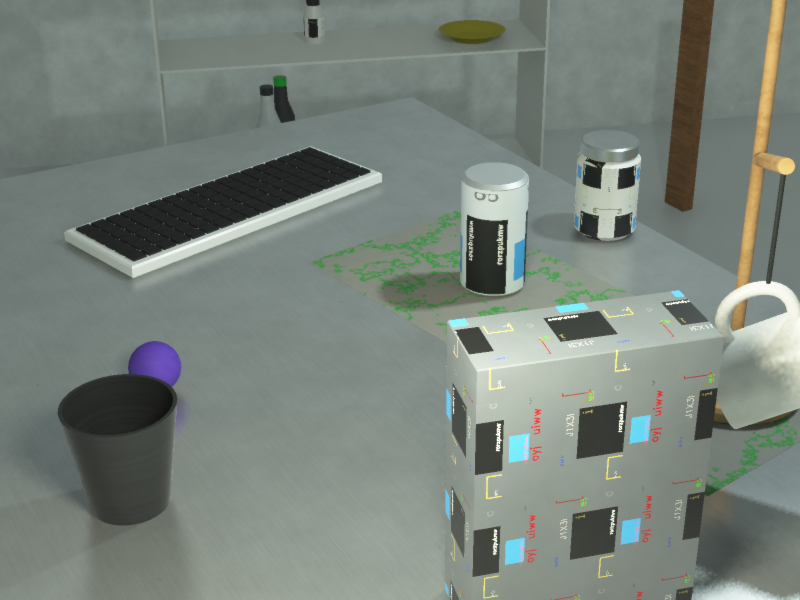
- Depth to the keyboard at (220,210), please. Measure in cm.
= 144
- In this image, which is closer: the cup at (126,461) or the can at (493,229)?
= cup
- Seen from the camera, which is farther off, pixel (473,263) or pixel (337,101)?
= pixel (337,101)
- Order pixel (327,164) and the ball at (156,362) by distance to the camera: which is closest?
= ball at (156,362)
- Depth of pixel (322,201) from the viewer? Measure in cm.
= 149
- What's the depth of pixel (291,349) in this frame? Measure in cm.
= 120
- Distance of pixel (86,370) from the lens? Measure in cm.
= 117
